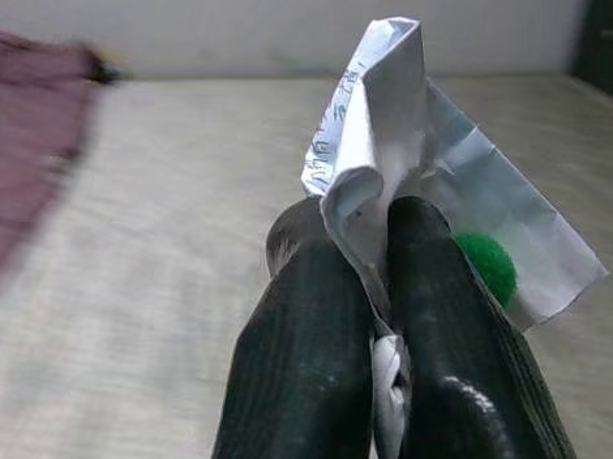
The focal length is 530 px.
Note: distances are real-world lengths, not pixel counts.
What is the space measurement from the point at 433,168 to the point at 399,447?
0.06 meters

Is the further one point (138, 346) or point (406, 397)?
point (138, 346)

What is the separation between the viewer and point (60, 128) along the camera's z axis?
3.331 ft

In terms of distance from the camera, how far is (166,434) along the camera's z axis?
52.6 cm

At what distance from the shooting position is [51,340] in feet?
2.05

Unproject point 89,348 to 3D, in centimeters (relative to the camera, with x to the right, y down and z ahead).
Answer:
(-24.5, 13.4, 61.4)

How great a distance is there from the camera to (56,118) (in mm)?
1050

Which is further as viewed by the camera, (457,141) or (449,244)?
(457,141)

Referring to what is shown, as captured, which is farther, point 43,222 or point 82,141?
point 82,141

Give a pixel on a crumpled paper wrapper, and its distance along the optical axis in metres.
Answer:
(425, 181), 0.108 metres

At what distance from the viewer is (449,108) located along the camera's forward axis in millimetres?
104

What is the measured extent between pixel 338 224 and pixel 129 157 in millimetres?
986

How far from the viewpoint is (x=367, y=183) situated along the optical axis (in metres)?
0.07

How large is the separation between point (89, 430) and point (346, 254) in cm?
54.5

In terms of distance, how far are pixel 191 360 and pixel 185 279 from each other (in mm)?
141

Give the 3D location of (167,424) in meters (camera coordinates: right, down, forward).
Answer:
(-0.135, 0.190, 0.535)

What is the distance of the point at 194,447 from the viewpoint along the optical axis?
1.686ft

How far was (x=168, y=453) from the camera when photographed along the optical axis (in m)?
0.51
